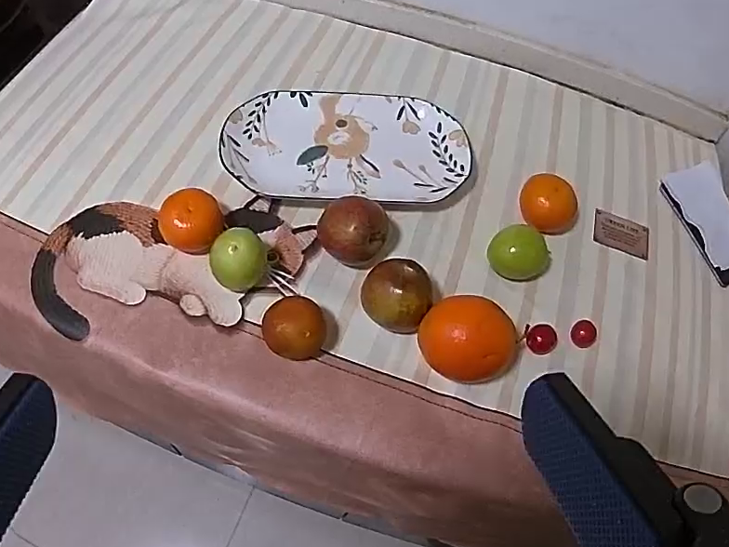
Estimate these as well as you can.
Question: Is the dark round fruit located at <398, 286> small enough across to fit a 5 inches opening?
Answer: yes

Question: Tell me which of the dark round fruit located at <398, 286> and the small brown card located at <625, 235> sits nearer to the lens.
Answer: the dark round fruit

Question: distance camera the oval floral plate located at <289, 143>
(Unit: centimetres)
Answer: 64.8 centimetres

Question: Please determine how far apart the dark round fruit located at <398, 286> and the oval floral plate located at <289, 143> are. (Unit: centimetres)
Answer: 23.5 centimetres

